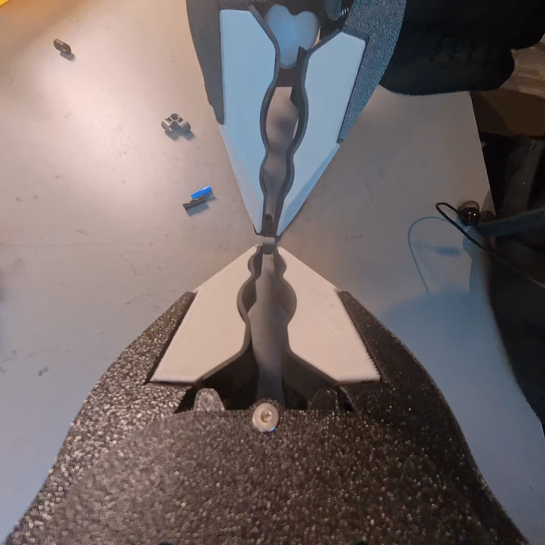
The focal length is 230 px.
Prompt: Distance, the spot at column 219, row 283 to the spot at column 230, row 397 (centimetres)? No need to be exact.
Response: 8

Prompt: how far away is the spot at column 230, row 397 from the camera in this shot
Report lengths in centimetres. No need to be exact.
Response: 14

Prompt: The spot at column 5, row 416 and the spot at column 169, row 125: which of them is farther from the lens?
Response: spot at column 169, row 125

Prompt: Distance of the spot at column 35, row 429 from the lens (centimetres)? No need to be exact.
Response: 12

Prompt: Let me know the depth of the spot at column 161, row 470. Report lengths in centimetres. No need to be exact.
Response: 4

